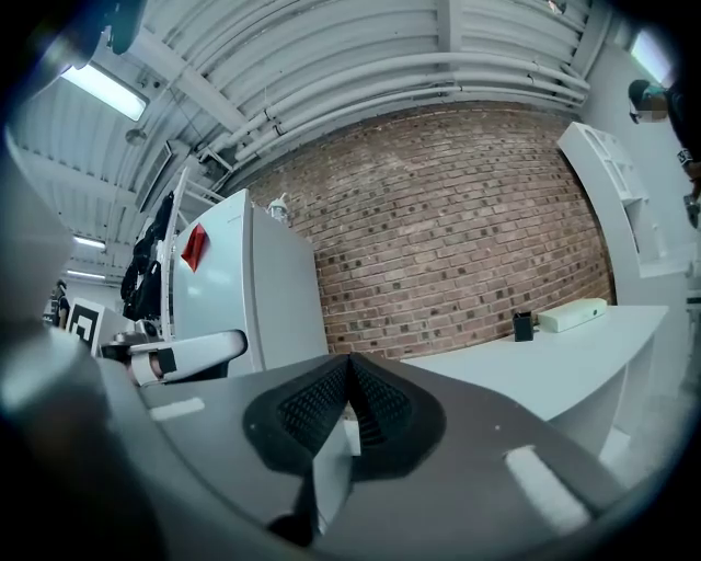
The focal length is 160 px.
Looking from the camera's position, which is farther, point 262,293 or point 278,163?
point 278,163

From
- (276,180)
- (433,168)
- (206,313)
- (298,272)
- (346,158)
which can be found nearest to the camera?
(206,313)

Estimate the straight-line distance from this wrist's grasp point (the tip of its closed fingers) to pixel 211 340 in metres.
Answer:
0.106

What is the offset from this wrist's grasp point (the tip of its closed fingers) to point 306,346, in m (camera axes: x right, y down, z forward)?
(-0.177, 0.268, 0.561)

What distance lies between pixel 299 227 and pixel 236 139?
1.020 metres

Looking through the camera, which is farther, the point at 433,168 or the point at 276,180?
the point at 276,180

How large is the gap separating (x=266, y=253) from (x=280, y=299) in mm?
174

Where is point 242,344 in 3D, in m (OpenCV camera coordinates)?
(-0.090, 0.061, 0.120)

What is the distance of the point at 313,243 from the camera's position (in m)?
1.075

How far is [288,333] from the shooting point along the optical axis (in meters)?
0.569

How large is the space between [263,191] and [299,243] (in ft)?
3.088

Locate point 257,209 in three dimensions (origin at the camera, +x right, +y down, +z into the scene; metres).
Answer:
(-0.325, -0.228, 0.526)

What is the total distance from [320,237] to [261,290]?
66.6 centimetres

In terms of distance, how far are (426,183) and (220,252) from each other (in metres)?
1.122

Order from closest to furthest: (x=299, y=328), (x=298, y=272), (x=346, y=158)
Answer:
(x=299, y=328), (x=298, y=272), (x=346, y=158)

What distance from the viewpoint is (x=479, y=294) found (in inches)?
29.28

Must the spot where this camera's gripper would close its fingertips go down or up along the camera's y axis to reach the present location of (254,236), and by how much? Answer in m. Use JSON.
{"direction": "up", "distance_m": 0.175}

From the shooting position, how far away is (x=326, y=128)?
46.05 inches

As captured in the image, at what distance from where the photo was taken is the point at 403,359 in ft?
2.662

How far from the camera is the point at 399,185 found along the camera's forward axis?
0.948 meters

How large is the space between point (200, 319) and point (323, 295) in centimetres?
66.3

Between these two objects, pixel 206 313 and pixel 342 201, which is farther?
pixel 342 201

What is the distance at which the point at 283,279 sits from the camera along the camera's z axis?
61.3 cm

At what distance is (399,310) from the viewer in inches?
33.98

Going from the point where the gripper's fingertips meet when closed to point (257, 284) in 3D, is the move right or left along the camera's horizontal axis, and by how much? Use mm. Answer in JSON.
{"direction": "left", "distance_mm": 272}

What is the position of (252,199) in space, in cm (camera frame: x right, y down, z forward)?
(-90.7, -69.4, 135.1)

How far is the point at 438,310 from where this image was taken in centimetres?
80.1
